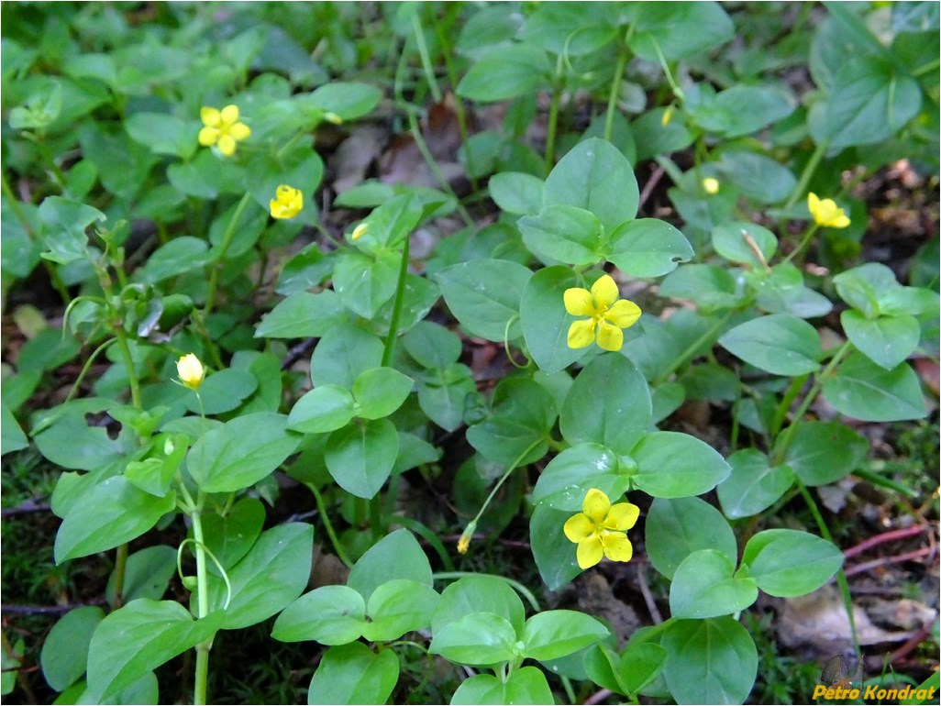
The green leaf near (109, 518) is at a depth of 0.239 m.
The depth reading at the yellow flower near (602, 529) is 0.232 m.
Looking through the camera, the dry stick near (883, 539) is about 0.296 m away.
